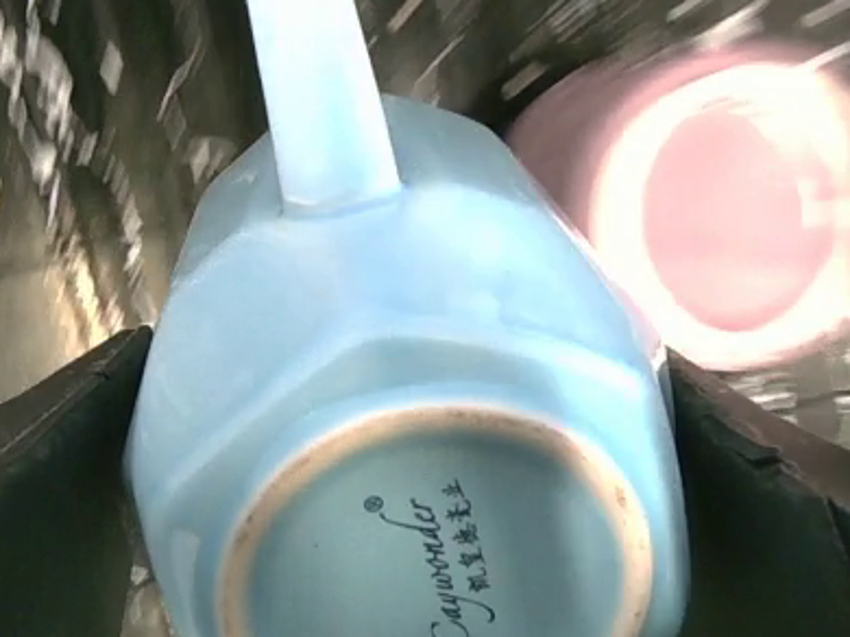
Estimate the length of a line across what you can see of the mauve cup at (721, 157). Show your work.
Real span ≈ 8.6 cm
Opposite edges: (646, 59), (844, 319)
Span in the image = √((844 - 646)² + (319 - 59)²) = 327 px
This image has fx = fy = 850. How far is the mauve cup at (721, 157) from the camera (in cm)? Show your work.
Depth = focal length · real span / span in the image = 850 · 8.6 / 327 = 22.4 cm
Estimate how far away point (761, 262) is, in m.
0.22
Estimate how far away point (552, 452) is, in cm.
8.5
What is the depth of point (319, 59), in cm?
11.1
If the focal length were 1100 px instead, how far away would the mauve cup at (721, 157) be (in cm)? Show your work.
Depth = focal length · real span / span in the image = 1100 · 8.6 / 327 = 28.9 cm
